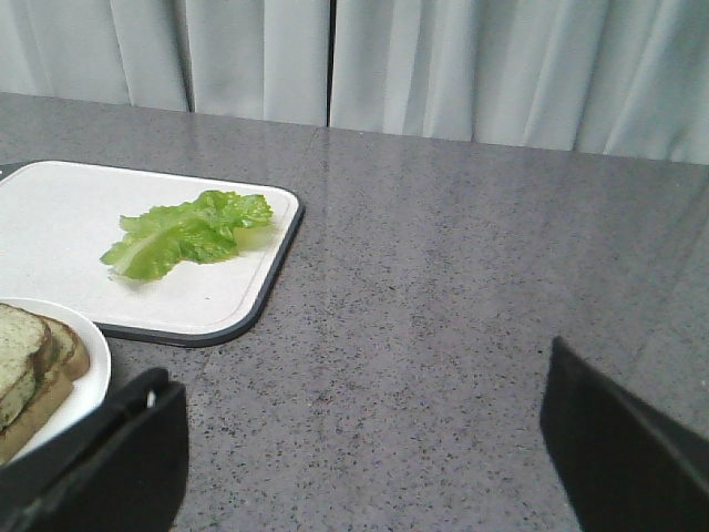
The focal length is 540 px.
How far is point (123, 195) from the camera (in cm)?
55.8
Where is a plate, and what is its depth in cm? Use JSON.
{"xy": [94, 366], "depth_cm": 35.0}
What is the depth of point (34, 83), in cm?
78.4
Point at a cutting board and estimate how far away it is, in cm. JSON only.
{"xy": [67, 200], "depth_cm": 54.2}
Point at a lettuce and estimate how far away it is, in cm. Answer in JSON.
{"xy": [188, 233], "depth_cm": 47.8}
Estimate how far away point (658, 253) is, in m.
0.538
